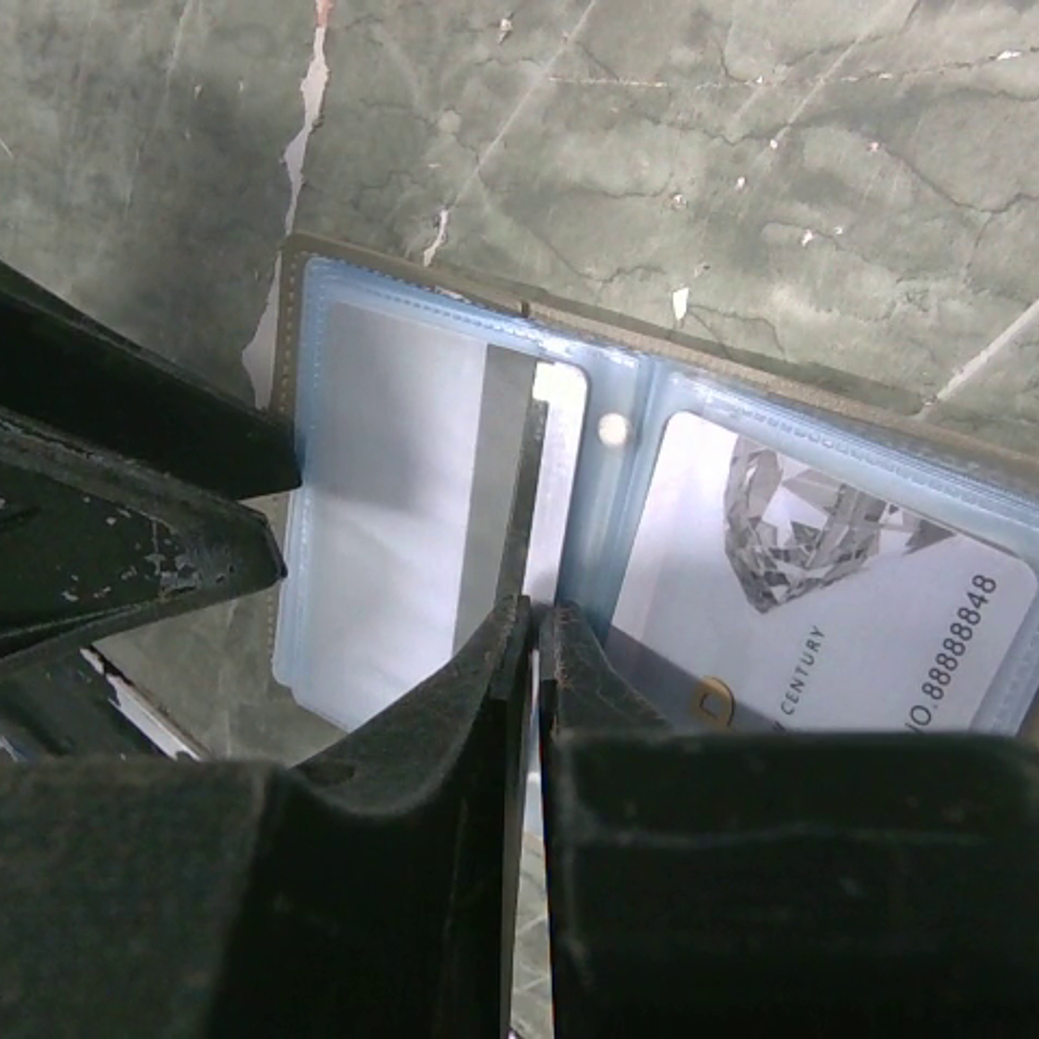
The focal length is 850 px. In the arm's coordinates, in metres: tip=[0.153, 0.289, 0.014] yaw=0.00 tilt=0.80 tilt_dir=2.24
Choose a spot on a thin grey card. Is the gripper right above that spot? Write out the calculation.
Thin grey card: pixel (511, 488)
Where the gripper would land: (572, 599)
Error right in the image ≈ -0.009 m
Error up in the image ≈ 0.021 m
Image right, in the arm's axes = (cos(yaw), sin(yaw)) = (cos(0.00), sin(0.00)) = (1.000, 0.000)
Image up, in the arm's axes = (-sin(yaw), cos(yaw)) = (0.000, 1.000)
Move = error right × image right + error up × image up = -0.009 × (1.000, 0.000) + 0.021 × (0.000, 1.000) = (-0.009, 0.021) m
New position = tip + move = (0.153, 0.289) + (-0.009, 0.021) = (0.144, 0.310) m
Distance to move = √((-0.009)² + 0.021²) = 0.023 m
Lined up (within 0.02 m)? 0.023 ≥ 0.02, so no
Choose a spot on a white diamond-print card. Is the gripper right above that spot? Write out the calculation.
White diamond-print card: pixel (817, 585)
Where the gripper would land: (572, 599)
Error right in the image ≈ 0.045 m
Error up in the image ≈ 0.014 m
Image right, in the arm's axes = (cos(yaw), sin(yaw)) = (cos(0.00), sin(0.00)) = (1.000, 0.000)
Image up, in the arm's axes = (-sin(yaw), cos(yaw)) = (0.000, 1.000)
Move = error right × image right + error up × image up = 0.045 × (1.000, 0.000) + 0.014 × (0.000, 1.000) = (0.045, 0.014) m
New position = tip + move = (0.153, 0.289) + (0.045, 0.014) = (0.198, 0.303) m
Distance to move = √(0.045² + 0.014²) = 0.047 m
Lined up (within 0.02 m)? 0.047 ≥ 0.02, so no
